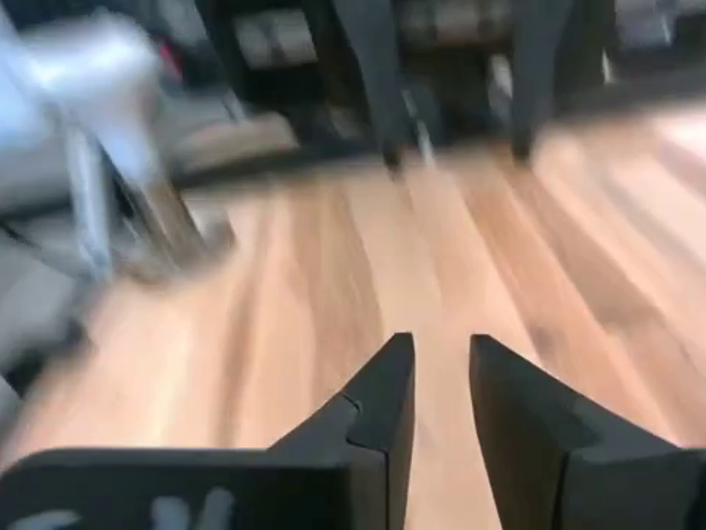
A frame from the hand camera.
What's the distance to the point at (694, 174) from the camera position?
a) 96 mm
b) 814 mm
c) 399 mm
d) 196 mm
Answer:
c
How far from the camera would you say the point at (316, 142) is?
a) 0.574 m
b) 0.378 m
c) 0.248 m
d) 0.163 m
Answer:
a
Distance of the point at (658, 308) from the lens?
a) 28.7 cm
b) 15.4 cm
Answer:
a
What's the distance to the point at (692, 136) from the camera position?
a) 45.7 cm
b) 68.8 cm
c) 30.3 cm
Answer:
a
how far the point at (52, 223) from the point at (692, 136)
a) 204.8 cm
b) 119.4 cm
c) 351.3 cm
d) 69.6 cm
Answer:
d
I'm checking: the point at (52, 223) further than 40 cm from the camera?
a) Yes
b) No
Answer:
a
